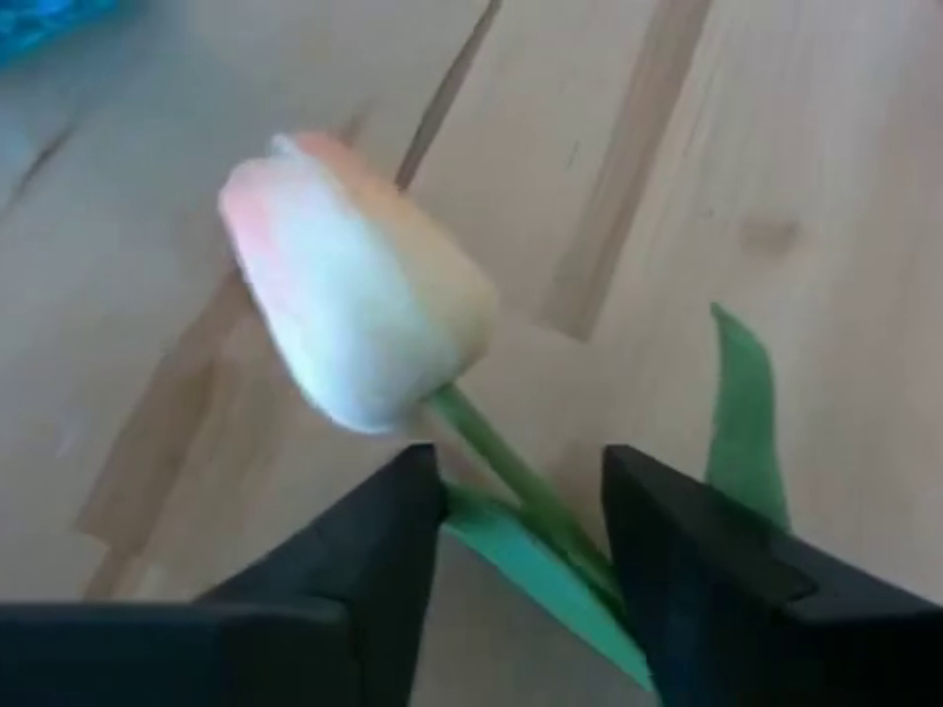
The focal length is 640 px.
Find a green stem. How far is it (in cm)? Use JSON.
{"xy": [551, 519], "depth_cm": 9.8}
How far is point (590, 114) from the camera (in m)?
0.117
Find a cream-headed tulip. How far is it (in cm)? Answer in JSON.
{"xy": [376, 297], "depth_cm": 7.8}
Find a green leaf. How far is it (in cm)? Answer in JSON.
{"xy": [743, 472], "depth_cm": 11.1}
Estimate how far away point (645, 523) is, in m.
0.086
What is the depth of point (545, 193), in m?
0.111
